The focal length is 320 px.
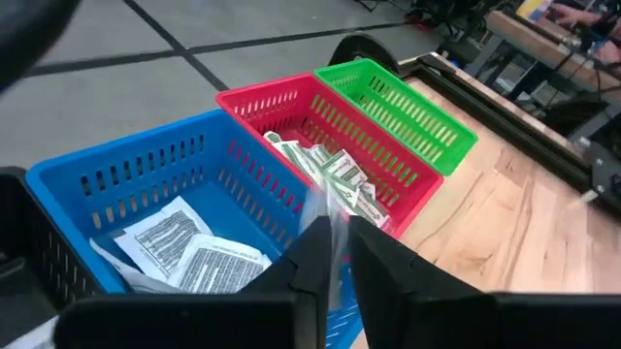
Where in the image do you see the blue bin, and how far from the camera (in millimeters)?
[146, 184], 192 millimeters

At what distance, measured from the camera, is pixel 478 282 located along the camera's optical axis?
10.52 inches

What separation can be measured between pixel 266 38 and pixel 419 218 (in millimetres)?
2476

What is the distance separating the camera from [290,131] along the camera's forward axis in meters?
0.31

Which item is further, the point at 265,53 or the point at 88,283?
the point at 265,53

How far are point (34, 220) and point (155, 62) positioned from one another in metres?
1.91

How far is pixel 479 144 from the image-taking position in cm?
45.1

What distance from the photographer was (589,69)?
135.7cm

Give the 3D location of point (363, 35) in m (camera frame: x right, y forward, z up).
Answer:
(0.073, 0.450, 0.204)

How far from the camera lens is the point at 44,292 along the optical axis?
0.15 metres

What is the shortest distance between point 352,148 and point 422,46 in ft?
12.46

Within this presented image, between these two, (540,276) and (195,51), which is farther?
(195,51)

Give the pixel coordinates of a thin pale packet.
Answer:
[334, 209]

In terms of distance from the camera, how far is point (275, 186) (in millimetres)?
206

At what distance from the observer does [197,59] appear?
192.5cm

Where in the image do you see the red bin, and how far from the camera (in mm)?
(290, 107), 292 mm

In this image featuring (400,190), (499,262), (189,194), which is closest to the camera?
(189,194)

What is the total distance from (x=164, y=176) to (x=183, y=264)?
0.06 metres

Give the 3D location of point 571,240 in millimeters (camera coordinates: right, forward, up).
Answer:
(303, 363, -74)

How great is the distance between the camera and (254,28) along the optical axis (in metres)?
2.49
